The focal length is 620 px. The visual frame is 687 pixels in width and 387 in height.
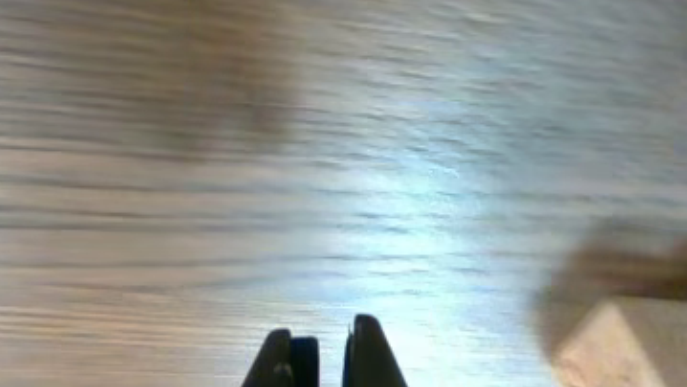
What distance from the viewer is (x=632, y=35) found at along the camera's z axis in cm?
10.0

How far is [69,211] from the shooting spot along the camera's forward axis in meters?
0.103

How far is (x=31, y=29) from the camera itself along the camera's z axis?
0.264 feet

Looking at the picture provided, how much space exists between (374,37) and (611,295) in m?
0.095

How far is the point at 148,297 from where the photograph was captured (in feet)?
0.400

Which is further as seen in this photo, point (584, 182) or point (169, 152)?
point (584, 182)

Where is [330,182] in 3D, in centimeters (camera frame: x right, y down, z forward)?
(-0.3, -0.2, 11.0)

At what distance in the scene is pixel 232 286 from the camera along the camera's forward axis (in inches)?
4.89

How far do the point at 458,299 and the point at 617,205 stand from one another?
3.8cm

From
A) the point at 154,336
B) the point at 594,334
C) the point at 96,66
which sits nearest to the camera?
the point at 96,66

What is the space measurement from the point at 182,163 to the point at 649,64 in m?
0.080

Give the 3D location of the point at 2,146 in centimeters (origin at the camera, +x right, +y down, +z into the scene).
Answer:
(-5.2, -0.7, 9.2)

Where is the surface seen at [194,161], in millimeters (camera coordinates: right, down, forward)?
(-25, -5, 101)

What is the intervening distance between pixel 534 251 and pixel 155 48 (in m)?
0.088

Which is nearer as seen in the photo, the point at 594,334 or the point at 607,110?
the point at 607,110

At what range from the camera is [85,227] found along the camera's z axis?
0.106 m

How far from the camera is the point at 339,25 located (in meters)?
0.089

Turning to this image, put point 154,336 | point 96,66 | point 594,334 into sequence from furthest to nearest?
point 594,334 > point 154,336 > point 96,66

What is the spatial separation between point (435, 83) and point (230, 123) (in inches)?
1.31

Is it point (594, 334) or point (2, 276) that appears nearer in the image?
point (2, 276)

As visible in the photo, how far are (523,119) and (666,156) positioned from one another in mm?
34

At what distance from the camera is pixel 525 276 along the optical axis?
139 mm

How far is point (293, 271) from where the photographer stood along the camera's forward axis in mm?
124
